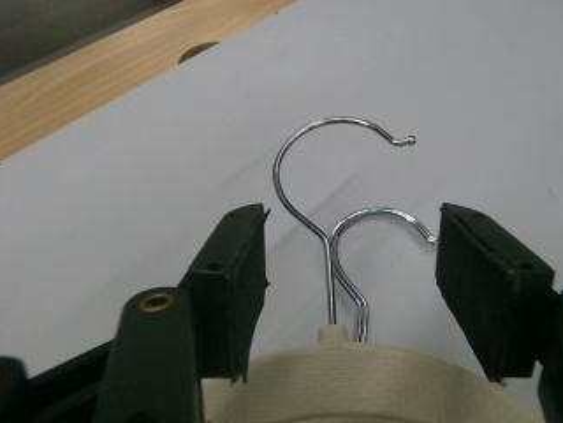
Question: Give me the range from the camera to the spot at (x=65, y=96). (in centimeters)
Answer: Roughly 27.1 centimeters from the viewpoint.

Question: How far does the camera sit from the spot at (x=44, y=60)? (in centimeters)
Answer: It's 127.4 centimeters away.

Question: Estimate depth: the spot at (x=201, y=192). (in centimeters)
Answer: Estimated at 19.5 centimeters.

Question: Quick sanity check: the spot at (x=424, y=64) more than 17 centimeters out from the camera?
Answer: Yep.

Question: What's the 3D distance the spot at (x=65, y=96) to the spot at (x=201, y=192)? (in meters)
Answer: That's roughly 0.148 meters.

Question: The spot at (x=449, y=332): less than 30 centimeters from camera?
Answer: Yep.

